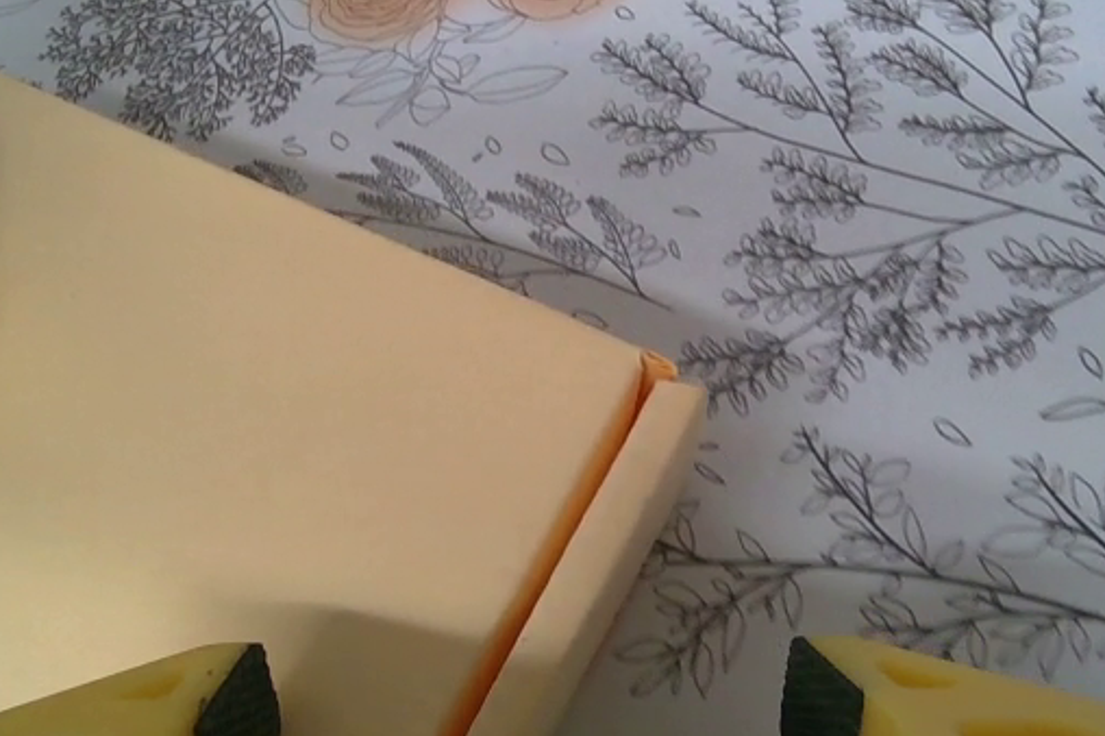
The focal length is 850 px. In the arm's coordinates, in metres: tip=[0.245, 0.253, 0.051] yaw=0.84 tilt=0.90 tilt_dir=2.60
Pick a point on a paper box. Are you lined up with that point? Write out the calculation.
Paper box: at (164, 412)
Spot straight below the gripper: (544, 684)
Error right in the picture ≈ -0.052 m
Error up in the picture ≈ 0.037 m
Picture right, in the arm's axes = (cos(yaw), sin(yaw)) = (cos(0.84), sin(0.84)) = (0.667, 0.745)
Picture up, in the arm's axes = (-sin(yaw), cos(yaw)) = (-0.745, 0.667)
Move = error right * picture right + error up * picture up = -0.052 * (0.667, 0.745) + 0.037 * (-0.745, 0.667) = (-0.062, -0.014) m
New position = tip + move = (0.245, 0.253) + (-0.062, -0.014) = (0.183, 0.239) m
Distance to move = sqrt((-0.062)^2 + (-0.014)^2) = 0.064 m
Lined up (within 0.02 m)? 0.064 >= 0.02, so no
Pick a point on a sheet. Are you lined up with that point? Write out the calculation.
Sheet: at (832, 116)
Spot straight below the gripper: (544, 684)
Error right in the picture ≈ 0.051 m
Error up in the picture ≈ 0.099 m
Picture right, in the arm's axes = (cos(yaw), sin(yaw)) = (cos(0.84), sin(0.84)) = (0.667, 0.745)
Picture up, in the arm's axes = (-sin(yaw), cos(yaw)) = (-0.745, 0.667)
Move = error right * picture right + error up * picture up = 0.051 * (0.667, 0.745) + 0.099 * (-0.745, 0.667) = (-0.040, 0.104) m
New position = tip + move = (0.245, 0.253) + (-0.040, 0.104) = (0.205, 0.357) m
Distance to move = sqrt((-0.040)^2 + 0.104^2) = 0.111 m
Lined up (within 0.02 m)? 0.111 >= 0.02, so no
